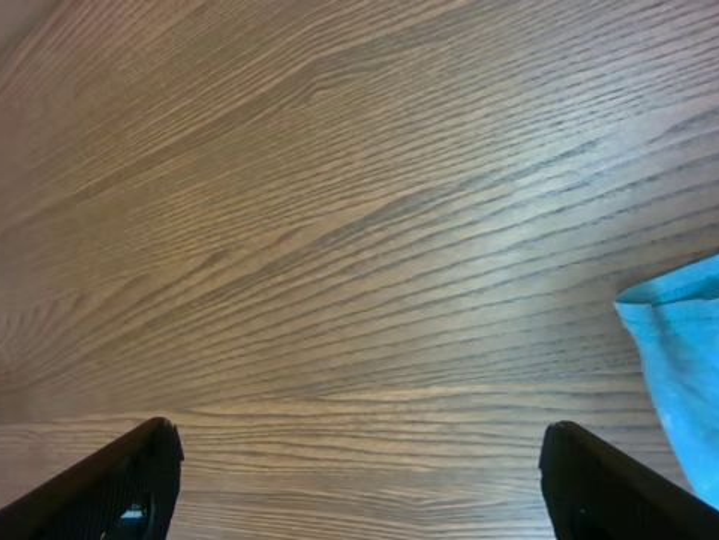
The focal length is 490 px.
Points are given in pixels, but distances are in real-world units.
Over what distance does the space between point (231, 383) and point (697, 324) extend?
31.0 centimetres

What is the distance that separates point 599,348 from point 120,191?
388 millimetres

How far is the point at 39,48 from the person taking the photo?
0.45m

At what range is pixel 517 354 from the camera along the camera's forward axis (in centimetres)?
27.7

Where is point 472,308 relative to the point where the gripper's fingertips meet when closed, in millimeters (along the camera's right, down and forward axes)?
(67, -12, 191)

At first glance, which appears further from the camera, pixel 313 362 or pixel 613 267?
pixel 313 362

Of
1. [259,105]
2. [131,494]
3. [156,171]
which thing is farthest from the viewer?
[156,171]

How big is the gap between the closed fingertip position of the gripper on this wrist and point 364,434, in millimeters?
249

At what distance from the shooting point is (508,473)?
287 mm

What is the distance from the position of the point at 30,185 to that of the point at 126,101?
6.49 inches

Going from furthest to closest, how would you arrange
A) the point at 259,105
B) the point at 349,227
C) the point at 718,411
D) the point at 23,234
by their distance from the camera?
the point at 23,234 > the point at 259,105 > the point at 349,227 > the point at 718,411

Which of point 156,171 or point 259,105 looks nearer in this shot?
point 259,105

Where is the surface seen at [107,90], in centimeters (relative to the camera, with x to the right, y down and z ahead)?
(-21.6, -15.3, 41.2)

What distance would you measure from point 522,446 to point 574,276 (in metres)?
0.10

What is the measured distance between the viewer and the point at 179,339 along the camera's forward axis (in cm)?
40.7

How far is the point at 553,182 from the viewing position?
0.845 feet

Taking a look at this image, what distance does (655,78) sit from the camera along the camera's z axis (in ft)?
0.76

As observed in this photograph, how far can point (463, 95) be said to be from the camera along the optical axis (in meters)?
0.27

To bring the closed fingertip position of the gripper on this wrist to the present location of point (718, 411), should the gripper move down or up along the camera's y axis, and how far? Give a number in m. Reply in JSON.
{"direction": "down", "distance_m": 0.032}

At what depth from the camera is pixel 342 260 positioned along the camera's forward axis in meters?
0.32

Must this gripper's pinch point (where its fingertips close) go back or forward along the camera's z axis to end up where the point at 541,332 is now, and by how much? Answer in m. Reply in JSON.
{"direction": "forward", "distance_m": 0.175}

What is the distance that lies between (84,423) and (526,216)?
46.5cm

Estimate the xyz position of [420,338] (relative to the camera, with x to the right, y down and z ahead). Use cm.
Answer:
(3.8, 4.3, 30.4)

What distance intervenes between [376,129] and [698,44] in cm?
16.7

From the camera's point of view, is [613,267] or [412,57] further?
[412,57]

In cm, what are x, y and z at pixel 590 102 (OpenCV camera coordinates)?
(11.8, -8.5, 24.5)

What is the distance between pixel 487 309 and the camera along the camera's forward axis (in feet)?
0.93
